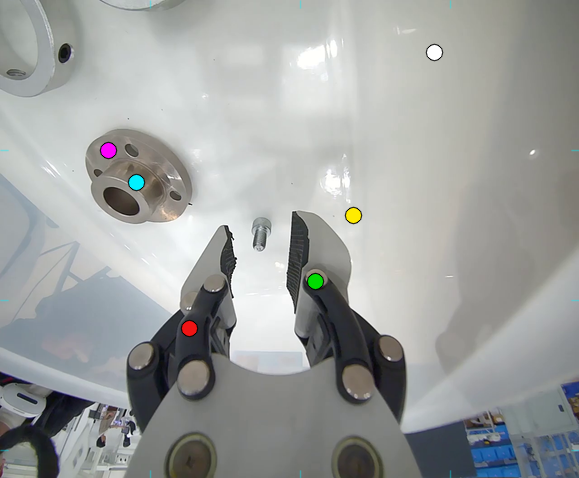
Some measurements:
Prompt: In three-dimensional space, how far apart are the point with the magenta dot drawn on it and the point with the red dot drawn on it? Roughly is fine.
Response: 96 mm.

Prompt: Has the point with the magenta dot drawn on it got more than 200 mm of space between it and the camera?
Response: Nope.

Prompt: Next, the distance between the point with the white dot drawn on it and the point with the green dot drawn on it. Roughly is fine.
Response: 97 mm.

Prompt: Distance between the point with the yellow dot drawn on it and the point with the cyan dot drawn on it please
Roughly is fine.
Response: 118 mm.

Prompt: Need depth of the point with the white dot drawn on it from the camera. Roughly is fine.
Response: 72 mm.

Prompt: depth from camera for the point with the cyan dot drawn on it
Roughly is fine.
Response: 104 mm.

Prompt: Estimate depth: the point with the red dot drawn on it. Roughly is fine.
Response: 70 mm.

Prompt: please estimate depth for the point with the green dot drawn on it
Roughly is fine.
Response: 83 mm.

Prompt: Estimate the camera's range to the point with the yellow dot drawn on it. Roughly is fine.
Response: 132 mm.

